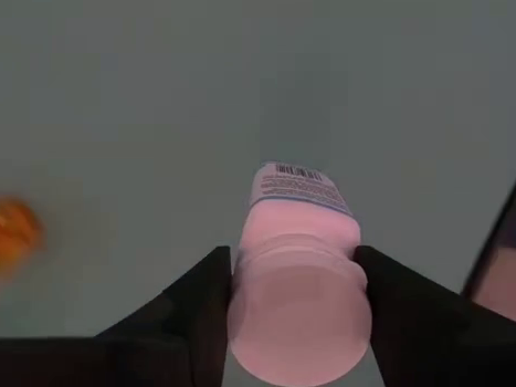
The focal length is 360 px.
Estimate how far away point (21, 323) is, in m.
0.23
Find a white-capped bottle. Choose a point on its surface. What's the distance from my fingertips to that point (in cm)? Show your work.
Where the fingertips would meet: pixel (296, 265), depth ~ 11.0 cm
White-capped bottle: pixel (299, 290), depth ~ 8.7 cm
Ahead = object depth - fingertip depth = 8.7 - 11.0 = -2.3 cm
Right of the fingertips ~ -0.1 cm
Down from the fingertips ~ 0.2 cm
Total distance = sqrt(ahead**2 + right**2 + down**2) = sqrt((-2.3)**2 + (-0.1)**2 + 0.2**2) = 2.3 cm
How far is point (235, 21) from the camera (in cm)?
18.7
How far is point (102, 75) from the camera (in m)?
0.19
